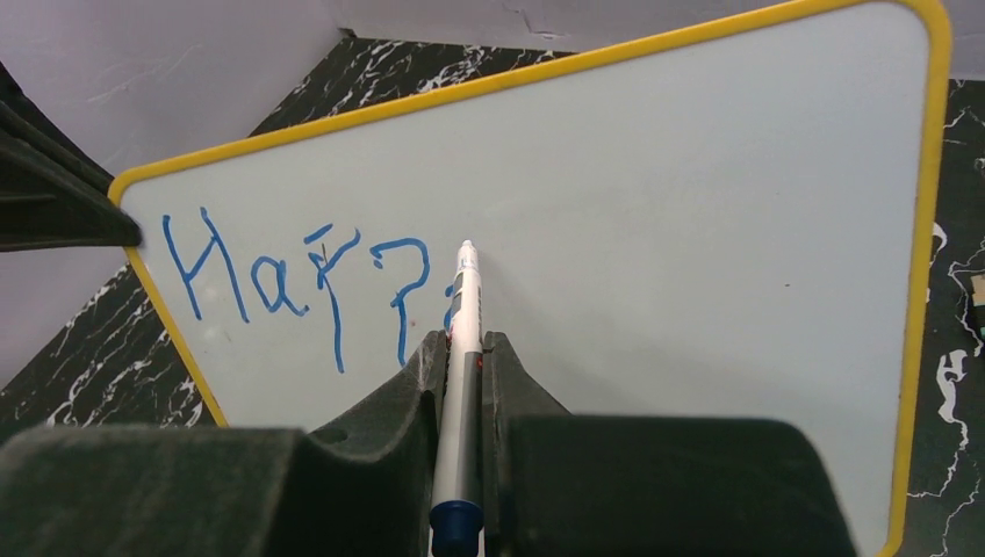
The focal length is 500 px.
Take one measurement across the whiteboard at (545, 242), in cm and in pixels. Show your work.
Actual size ~ 35.0 cm
Endpoints: (116, 201), (926, 280)
Size in pixels = sqrt((926 - 116)**2 + (280 - 201)**2) = 814 px
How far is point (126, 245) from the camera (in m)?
0.236
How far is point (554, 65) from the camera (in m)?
0.182
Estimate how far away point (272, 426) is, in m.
0.274
